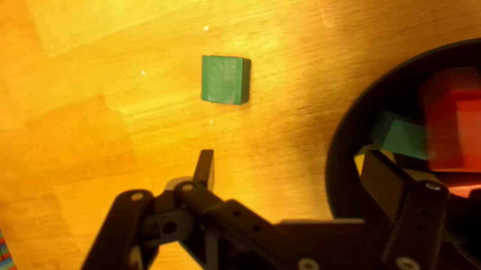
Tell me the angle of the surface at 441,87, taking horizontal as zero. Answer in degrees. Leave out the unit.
72
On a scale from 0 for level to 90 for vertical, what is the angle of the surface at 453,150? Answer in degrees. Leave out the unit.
74
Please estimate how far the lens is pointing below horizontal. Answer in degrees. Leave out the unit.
68
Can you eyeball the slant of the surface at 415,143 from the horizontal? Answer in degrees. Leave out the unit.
1
